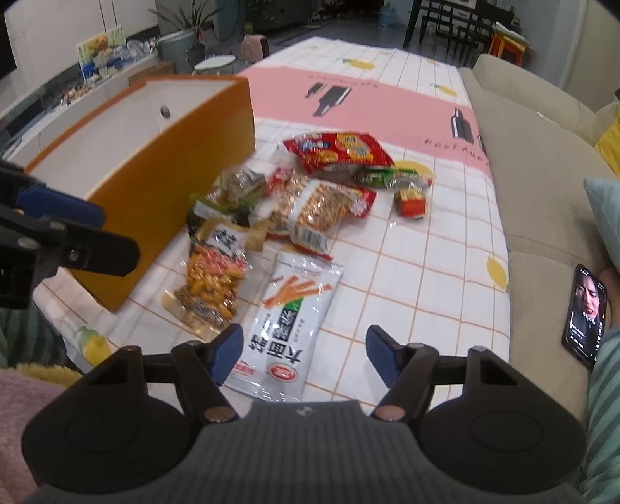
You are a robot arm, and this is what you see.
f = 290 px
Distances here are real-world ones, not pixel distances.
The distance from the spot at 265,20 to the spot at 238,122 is 305.2 centimeters.
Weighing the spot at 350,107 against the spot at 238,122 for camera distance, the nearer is the spot at 238,122.
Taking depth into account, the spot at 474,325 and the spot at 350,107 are 43.8 centimeters apart.
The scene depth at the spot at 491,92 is 67.4 centimeters.
